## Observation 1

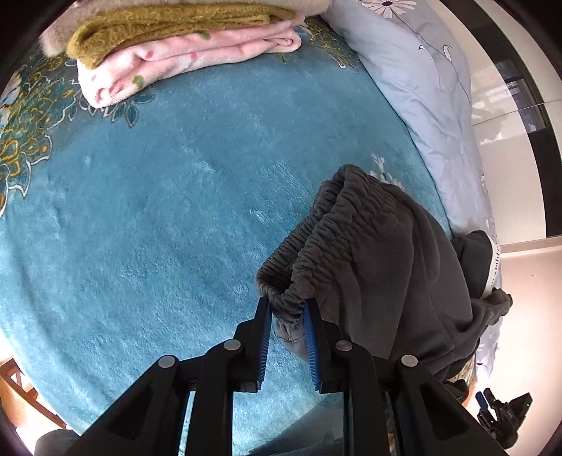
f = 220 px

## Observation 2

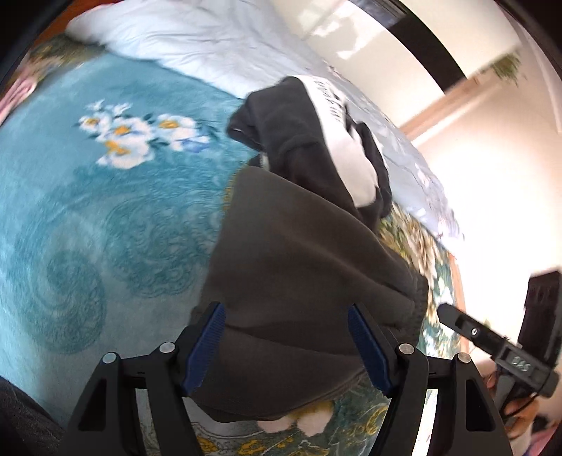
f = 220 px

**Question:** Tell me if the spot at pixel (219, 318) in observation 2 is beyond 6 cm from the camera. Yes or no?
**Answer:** Yes

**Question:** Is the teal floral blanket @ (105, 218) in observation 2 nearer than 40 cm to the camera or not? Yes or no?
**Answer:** Yes

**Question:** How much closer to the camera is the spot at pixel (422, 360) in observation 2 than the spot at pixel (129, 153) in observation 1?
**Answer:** 7.9 cm

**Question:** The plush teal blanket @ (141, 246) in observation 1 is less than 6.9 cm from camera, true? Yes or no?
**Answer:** No

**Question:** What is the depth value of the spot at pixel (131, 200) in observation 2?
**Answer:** Approx. 23.2 cm

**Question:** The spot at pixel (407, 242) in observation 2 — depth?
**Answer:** Approx. 56.8 cm

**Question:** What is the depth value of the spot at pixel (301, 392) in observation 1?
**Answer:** Approx. 19.2 cm

